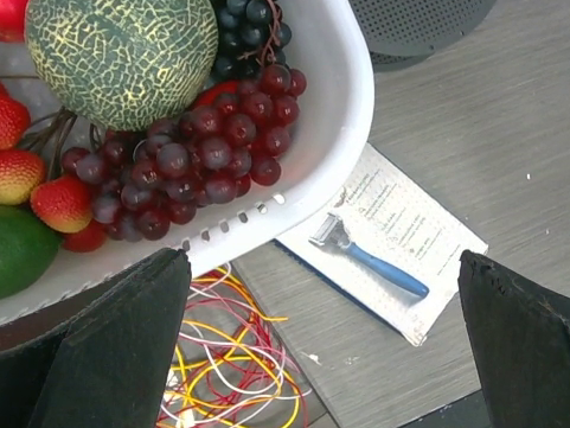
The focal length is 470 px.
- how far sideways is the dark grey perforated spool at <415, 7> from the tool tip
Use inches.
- Seen from the wrist camera, the dark grey perforated spool at <415, 7> is offset from the fingertips by 2.8 in to the right.
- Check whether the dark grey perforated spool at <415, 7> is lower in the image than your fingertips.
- No.
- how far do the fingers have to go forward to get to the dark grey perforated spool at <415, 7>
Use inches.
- Ignoring sideways offset, the dark grey perforated spool at <415, 7> is ahead of the fingertips along the tool axis by 10.6 in.
